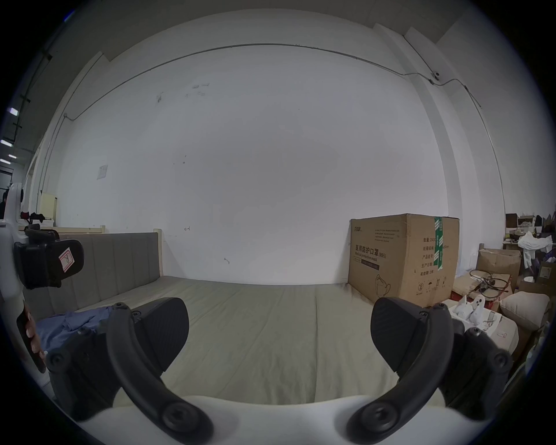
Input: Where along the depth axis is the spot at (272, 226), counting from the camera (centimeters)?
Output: Maybe 118.2 centimeters.
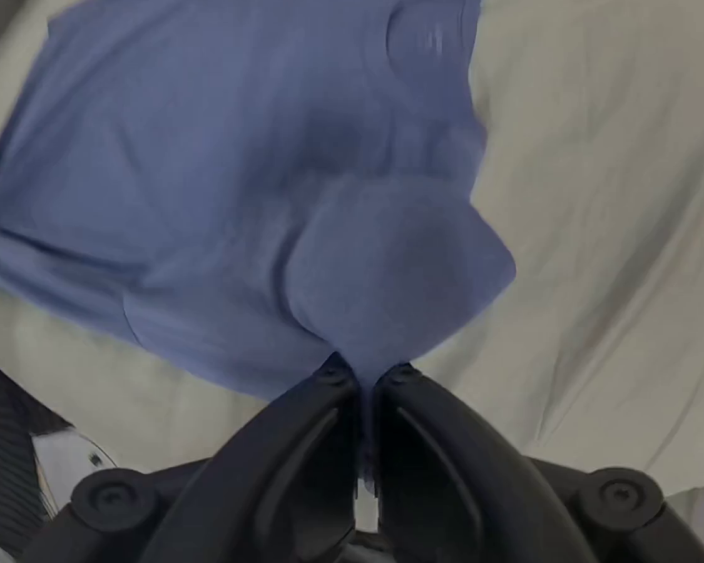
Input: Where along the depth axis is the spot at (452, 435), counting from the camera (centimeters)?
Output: Maybe 7.1 centimeters.
